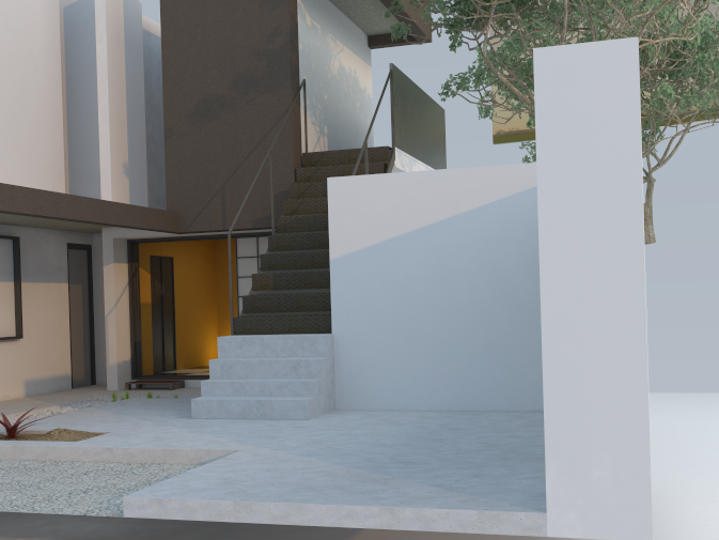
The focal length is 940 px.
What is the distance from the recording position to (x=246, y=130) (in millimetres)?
11737

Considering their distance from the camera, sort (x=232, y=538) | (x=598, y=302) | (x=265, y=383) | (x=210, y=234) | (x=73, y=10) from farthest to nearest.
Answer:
(x=73, y=10) → (x=210, y=234) → (x=265, y=383) → (x=232, y=538) → (x=598, y=302)

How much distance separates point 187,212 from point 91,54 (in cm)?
340

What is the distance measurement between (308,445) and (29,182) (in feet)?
23.2

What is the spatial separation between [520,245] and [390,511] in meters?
4.31

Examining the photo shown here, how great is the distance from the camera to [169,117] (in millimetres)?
12045

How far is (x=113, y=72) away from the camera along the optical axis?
42.1 ft

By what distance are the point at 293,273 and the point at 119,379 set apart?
154 inches

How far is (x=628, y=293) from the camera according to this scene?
175 inches

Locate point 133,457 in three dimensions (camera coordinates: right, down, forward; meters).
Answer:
(-1.70, 1.40, 7.02)

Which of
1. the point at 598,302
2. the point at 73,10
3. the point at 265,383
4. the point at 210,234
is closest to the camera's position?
the point at 598,302

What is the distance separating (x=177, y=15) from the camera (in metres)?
12.0

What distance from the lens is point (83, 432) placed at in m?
7.86

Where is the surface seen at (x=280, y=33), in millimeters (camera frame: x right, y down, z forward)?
(-966, -2881, 11626)

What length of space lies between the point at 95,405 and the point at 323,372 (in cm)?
287

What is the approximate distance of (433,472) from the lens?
569 cm

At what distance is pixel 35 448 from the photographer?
727cm

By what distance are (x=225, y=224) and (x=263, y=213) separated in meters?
0.52

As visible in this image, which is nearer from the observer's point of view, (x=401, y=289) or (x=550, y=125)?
(x=550, y=125)

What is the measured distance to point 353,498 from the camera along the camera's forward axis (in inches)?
196

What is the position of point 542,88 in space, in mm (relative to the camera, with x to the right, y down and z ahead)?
(878, -872, 4586)

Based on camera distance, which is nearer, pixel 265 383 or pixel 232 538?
pixel 232 538

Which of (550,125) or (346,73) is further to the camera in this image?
(346,73)
